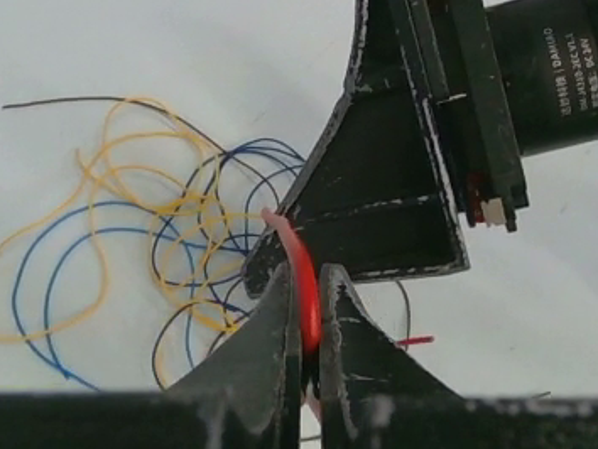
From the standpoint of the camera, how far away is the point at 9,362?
0.42 metres

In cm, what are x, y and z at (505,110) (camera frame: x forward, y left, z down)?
(20.2, -6.4, -3.5)

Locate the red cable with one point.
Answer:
(304, 279)

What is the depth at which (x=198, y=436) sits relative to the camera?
35 millimetres

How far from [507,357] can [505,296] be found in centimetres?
4.5

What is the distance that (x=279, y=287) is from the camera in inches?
4.97

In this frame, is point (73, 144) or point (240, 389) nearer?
point (240, 389)

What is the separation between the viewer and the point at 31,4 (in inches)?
21.18

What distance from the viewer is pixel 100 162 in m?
0.49

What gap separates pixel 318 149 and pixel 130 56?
359mm

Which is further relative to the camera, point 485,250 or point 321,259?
point 485,250

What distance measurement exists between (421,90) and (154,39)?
39.4 centimetres

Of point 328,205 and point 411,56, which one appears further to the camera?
point 328,205

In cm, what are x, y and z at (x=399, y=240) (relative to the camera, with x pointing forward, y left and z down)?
(21.5, -3.3, 0.5)

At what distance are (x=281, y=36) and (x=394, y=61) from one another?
377 mm

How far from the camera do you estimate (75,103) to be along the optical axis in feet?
1.66

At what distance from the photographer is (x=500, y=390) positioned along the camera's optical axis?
1.503 feet

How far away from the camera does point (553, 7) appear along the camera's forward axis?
0.21 meters
